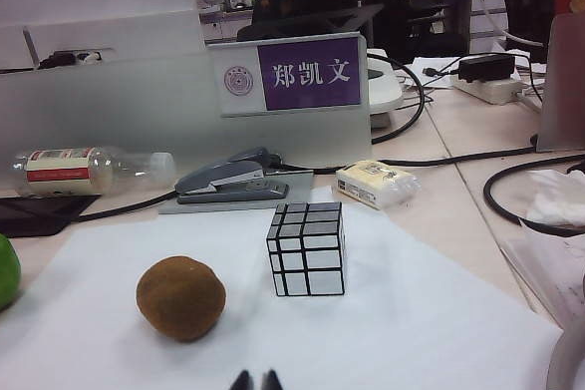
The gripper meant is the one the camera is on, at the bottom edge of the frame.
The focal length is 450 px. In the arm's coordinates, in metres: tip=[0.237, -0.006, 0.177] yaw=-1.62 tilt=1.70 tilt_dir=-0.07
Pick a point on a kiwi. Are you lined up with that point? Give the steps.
Kiwi: pixel (181, 298)
Where the gripper would land if lowered vertically: below the picture
Offset right in the picture: about -0.096 m
Offset up in the picture: about 0.198 m
Picture right, in the arm's axes = (cos(yaw), sin(yaw)) = (cos(-1.62), sin(-1.62)) = (-0.049, -0.999)
Picture up, in the arm's axes = (-sin(yaw), cos(yaw)) = (0.999, -0.049)
Move = offset right * picture right + offset up * picture up = -0.096 * (-0.049, -0.999) + 0.198 * (0.999, -0.049) = (0.203, 0.086) m
Target = tip + move = (0.237, -0.006) + (0.203, 0.086) = (0.440, 0.080) m
Distance to move = sqrt(0.203^2 + 0.086^2) = 0.220 m
Lined up (within 0.02 m)? 0.220 >= 0.02, so no
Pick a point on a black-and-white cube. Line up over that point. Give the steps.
Black-and-white cube: pixel (306, 247)
Where the gripper would land if lowered vertically: below the picture
Offset right in the picture: about -0.004 m
Offset up in the picture: about 0.237 m
Picture right, in the arm's axes = (cos(yaw), sin(yaw)) = (cos(-1.62), sin(-1.62)) = (-0.049, -0.999)
Picture up, in the arm's axes = (-sin(yaw), cos(yaw)) = (0.999, -0.049)
Move = offset right * picture right + offset up * picture up = -0.004 * (-0.049, -0.999) + 0.237 * (0.999, -0.049) = (0.237, -0.008) m
Target = tip + move = (0.237, -0.006) + (0.237, -0.008) = (0.474, -0.014) m
Distance to move = sqrt(0.237^2 + (-0.008)^2) = 0.237 m
Lined up to begin with (within 0.02 m)? 0.237 >= 0.02, so no
